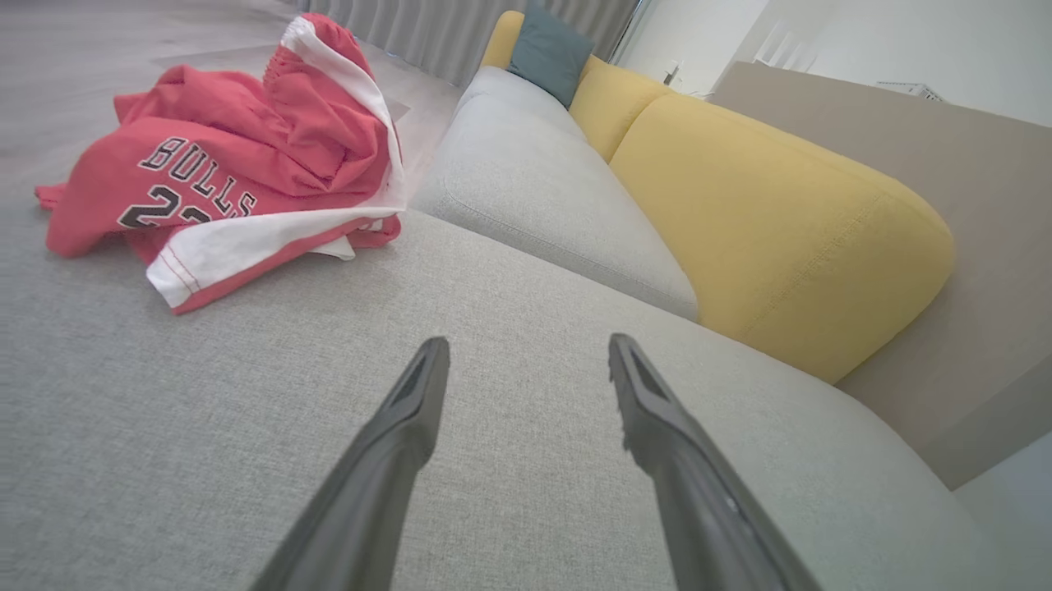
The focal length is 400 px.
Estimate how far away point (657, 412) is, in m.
0.079
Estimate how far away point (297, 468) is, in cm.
18.5
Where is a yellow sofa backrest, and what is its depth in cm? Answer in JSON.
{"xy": [812, 247], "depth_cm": 66.5}
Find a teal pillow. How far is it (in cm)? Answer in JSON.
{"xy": [553, 48], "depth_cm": 240.9}
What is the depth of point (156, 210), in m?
0.216
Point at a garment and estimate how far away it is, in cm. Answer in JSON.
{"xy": [242, 175], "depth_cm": 24.5}
